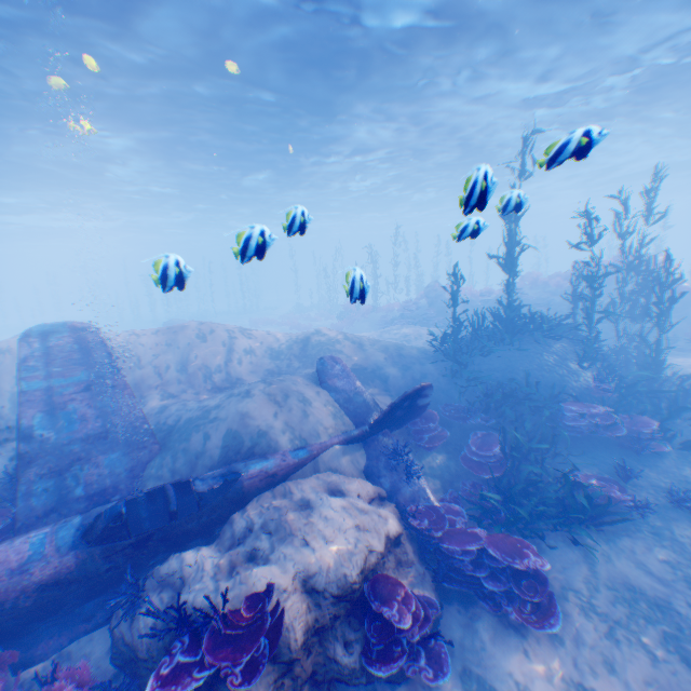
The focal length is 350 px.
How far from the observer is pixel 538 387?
10.8 meters

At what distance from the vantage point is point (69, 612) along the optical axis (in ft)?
19.4

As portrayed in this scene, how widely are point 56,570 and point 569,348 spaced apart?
14341mm

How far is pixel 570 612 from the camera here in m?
6.17

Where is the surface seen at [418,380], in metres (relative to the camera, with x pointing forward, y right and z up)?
(11.53, 2.43, -1.17)

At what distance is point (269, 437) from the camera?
7.59 m

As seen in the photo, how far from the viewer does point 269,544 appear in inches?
219

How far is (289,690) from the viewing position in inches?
170

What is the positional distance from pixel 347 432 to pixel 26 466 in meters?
6.80

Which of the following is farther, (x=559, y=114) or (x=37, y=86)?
(x=559, y=114)

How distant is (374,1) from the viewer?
1048 cm

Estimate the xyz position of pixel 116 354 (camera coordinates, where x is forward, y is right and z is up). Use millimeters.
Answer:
(11555, -7673, -307)

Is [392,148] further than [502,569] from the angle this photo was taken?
Yes

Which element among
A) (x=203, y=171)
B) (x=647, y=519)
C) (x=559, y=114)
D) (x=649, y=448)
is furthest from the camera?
(x=203, y=171)

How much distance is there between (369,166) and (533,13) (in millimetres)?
16813

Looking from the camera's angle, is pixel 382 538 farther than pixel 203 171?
No

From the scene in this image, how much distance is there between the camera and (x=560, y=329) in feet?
38.0

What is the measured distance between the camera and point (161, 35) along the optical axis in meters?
11.3

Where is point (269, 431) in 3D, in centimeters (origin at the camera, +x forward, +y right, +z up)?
(770, -170, -191)

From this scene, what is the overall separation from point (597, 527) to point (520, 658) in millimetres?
3344

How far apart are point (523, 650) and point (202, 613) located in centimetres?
524

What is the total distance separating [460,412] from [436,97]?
50.6 feet

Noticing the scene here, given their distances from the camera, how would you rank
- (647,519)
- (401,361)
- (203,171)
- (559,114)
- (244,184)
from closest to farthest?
(647,519) < (401,361) < (559,114) < (203,171) < (244,184)
